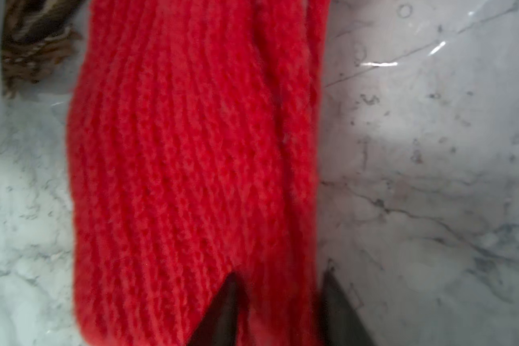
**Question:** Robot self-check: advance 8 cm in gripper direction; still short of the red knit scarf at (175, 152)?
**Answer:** no

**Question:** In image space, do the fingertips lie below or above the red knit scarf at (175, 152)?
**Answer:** below

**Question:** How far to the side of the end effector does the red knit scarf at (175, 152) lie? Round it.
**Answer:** left by 0.05 m

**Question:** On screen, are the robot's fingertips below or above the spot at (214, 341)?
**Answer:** above

